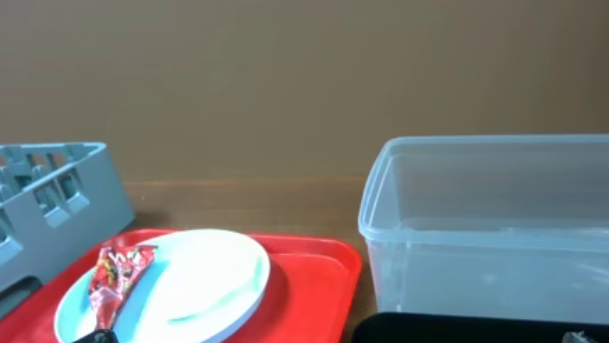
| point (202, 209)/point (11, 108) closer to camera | point (202, 209) |
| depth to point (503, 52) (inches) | 20.7 |
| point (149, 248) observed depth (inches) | 18.5 |
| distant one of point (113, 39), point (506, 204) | point (113, 39) |
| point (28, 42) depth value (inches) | 26.0 |
